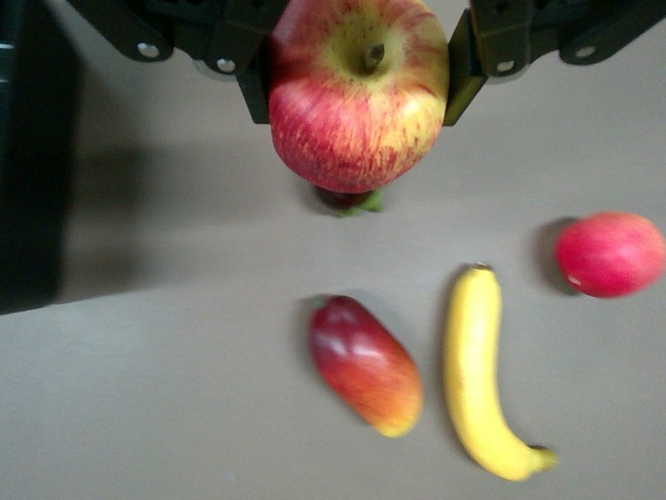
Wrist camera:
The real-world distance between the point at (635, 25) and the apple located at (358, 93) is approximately 0.072 m.
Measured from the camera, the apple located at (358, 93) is 0.130 m away.
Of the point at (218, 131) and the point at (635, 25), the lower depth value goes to the point at (635, 25).
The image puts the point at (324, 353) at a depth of 0.305 m.
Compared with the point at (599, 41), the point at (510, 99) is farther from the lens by 0.298 m.
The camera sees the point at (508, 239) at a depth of 0.383 m.
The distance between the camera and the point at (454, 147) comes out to 0.386 m.
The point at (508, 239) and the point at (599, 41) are 0.305 m apart.
